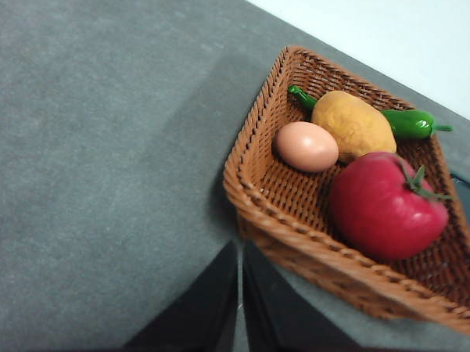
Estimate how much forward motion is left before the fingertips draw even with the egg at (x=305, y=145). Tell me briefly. 0.188 metres more.
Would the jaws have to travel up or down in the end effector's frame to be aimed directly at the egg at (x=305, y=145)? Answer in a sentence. It's down in the gripper's frame.
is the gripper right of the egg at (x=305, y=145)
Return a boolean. False
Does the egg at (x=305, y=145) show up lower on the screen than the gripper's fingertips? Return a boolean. False.
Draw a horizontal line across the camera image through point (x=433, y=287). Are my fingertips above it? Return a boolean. True.
